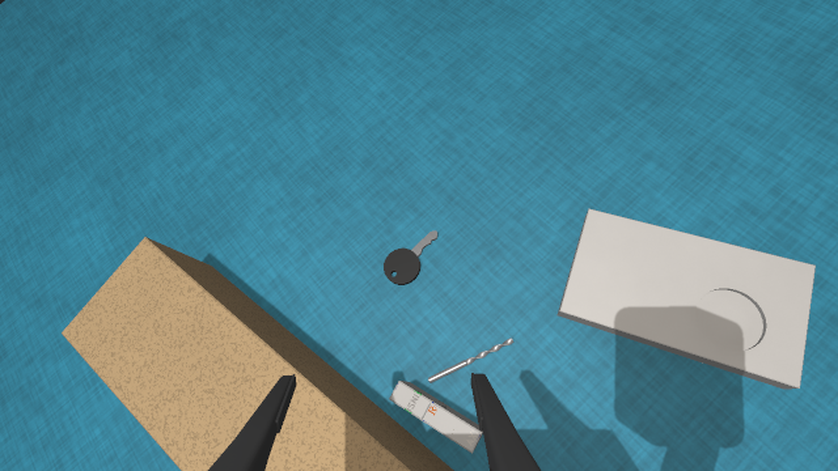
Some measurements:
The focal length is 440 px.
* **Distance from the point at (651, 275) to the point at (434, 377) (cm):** 13.7 cm
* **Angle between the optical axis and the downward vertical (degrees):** 23 deg
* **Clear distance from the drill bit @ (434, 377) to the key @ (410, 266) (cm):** 5.8 cm
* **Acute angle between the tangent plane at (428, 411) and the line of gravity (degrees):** 89 deg
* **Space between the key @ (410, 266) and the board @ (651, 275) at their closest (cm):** 8.6 cm
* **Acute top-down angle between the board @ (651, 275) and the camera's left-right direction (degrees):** 21 deg
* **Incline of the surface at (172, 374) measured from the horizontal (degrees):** 0 deg
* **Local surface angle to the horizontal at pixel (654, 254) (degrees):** 0 deg
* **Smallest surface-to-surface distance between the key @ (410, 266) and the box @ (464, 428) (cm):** 6.0 cm
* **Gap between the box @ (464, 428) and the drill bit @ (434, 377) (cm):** 0.6 cm
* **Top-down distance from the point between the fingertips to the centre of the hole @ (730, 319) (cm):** 16.5 cm
